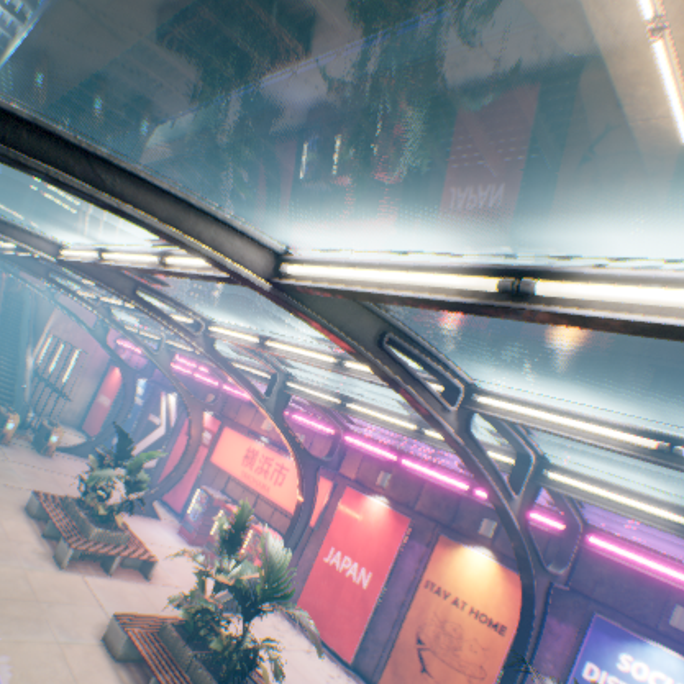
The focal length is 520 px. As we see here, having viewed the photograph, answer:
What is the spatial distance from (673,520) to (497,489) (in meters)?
2.34

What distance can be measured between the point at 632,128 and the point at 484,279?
803cm

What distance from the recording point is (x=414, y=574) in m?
13.9

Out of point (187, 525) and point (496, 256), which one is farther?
point (496, 256)

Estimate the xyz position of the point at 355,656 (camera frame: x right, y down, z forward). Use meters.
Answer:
(0.33, 8.70, 13.79)

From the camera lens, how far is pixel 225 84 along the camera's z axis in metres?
18.8

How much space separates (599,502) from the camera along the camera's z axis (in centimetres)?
843

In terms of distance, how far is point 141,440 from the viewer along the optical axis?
25.5 meters

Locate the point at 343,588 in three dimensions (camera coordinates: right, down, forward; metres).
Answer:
(0.01, 7.27, 14.88)

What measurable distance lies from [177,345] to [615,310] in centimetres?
1723

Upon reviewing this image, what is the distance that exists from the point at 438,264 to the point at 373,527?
13.0 meters

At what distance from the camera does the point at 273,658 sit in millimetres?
8534

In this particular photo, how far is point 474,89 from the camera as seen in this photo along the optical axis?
49.1ft

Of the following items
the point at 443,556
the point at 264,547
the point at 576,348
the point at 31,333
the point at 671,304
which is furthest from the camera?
the point at 576,348

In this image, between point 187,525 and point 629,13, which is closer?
point 629,13

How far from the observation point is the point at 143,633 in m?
9.61

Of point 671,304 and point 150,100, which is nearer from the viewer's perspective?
point 671,304

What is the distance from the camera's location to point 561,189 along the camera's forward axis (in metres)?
15.5

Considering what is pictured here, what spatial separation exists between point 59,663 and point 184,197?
903cm

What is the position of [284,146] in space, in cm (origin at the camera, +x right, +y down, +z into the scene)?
(-240, -759, 2145)

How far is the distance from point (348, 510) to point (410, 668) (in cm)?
464

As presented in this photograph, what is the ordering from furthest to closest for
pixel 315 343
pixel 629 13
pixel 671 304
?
pixel 315 343, pixel 629 13, pixel 671 304

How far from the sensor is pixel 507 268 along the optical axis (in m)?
3.26
